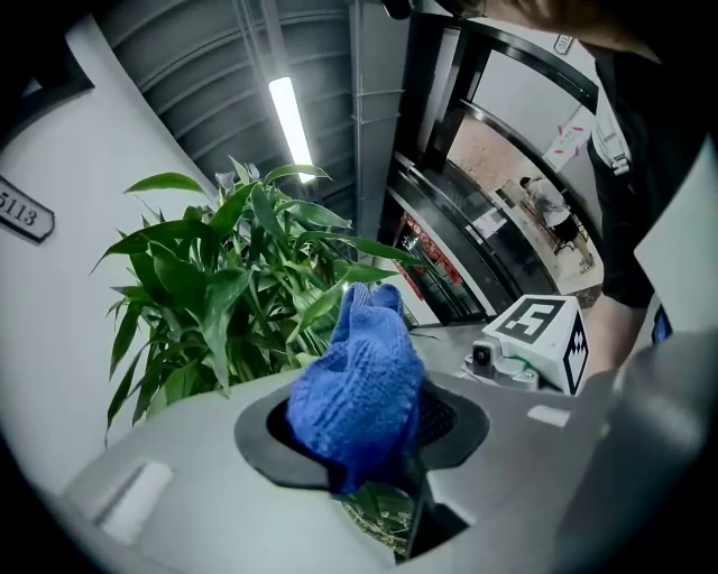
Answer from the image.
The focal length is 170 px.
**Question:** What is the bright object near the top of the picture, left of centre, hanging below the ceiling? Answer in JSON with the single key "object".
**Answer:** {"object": "tube light"}

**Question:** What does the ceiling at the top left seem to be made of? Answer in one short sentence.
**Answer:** It seems to be made of corrugated metal.

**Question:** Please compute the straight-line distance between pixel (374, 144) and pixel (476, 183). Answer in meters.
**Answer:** Estimated: 1.46 m.

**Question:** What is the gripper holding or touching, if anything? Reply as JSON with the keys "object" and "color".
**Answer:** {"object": "knitted fabric item", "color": "blue"}

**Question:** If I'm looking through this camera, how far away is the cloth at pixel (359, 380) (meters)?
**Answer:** Estimated at 0.07 m.

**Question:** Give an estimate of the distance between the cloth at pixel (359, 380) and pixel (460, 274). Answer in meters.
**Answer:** I get 3.23 m.

